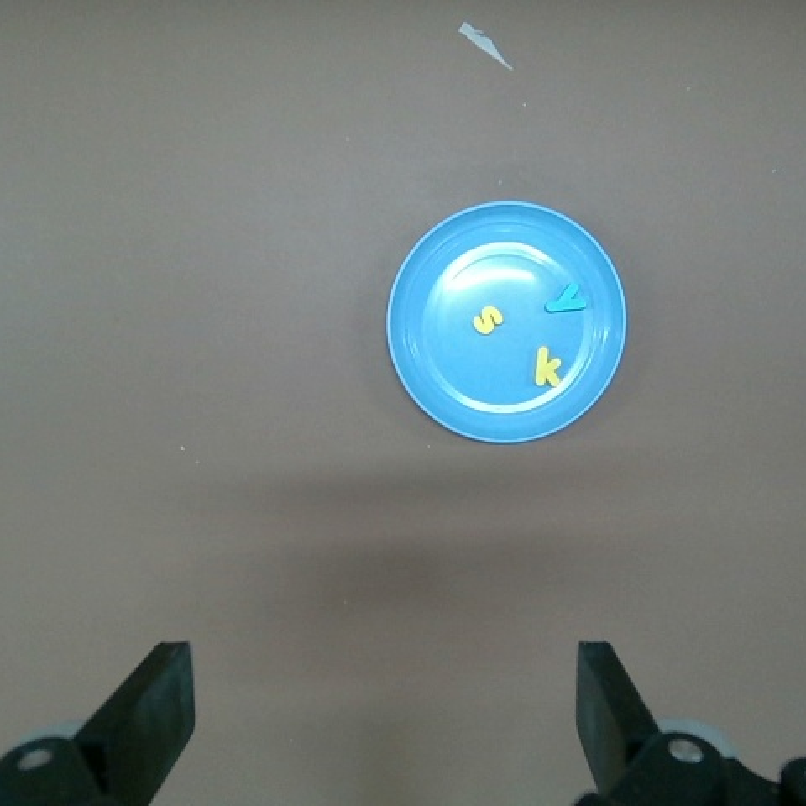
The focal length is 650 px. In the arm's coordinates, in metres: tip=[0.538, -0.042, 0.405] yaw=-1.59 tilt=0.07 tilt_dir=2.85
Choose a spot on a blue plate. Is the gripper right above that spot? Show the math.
Blue plate: at (507, 318)
Spot straight below the gripper: (424, 413)
Gap right in the picture ~ 0.072 m
Gap up in the picture ~ 0.077 m
Picture right, in the arm's axes = (cos(yaw), sin(yaw)) = (cos(-1.59), sin(-1.59)) = (-0.019, -1.000)
Picture up, in the arm's axes = (-sin(yaw), cos(yaw)) = (1.000, -0.019)
Move = gap right * picture right + gap up * picture up = 0.072 * (-0.019, -1.000) + 0.077 * (1.000, -0.019) = (0.076, -0.073) m
New position = tip + move = (0.538, -0.042) + (0.076, -0.073) = (0.614, -0.115) m
Distance to move = sqrt(0.076**2 + (-0.073)**2) = 0.105 m
Lined up (within 0.02 m)? 0.105 >= 0.02, so no
